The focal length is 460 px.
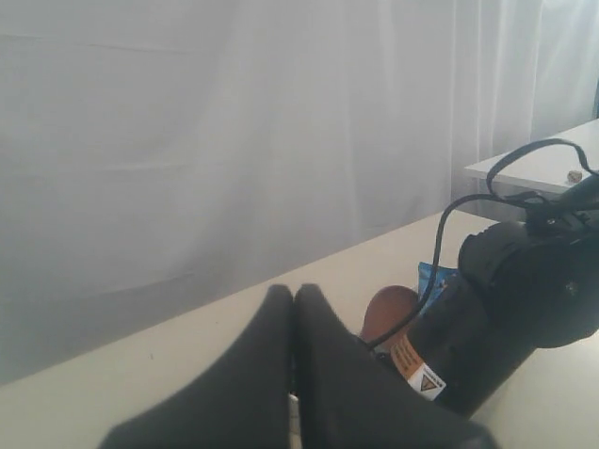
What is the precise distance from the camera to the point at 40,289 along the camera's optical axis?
2.814 feet

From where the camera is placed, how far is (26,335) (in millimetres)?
864

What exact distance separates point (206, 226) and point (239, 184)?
0.12m

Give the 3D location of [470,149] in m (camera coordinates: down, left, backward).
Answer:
(-0.245, -0.554, -1.504)

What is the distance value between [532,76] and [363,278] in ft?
4.17

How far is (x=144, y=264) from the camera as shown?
37.96 inches

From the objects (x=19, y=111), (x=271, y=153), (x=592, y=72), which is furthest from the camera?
(x=592, y=72)

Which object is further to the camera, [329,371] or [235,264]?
[235,264]

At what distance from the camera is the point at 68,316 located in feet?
2.96

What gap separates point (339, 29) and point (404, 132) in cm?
35.8

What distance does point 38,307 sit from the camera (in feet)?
2.83

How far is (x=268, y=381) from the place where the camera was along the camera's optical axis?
7.2 cm

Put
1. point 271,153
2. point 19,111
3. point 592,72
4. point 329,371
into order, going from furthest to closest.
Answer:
point 592,72, point 271,153, point 19,111, point 329,371

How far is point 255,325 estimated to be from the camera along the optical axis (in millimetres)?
93

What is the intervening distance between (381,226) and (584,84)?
4.295 ft

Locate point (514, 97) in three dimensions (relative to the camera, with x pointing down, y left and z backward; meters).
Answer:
(-0.445, -0.752, -1.621)

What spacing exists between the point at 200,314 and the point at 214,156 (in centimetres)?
37.8

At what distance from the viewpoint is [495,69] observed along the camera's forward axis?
1463 mm

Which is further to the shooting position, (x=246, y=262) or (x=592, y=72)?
(x=592, y=72)

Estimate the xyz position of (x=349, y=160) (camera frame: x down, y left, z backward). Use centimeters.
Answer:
(-16.5, -13.0, -118.8)

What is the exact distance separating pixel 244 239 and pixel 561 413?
0.72 m

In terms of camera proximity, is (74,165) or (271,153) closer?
(74,165)

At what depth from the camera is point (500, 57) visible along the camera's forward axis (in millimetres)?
1491
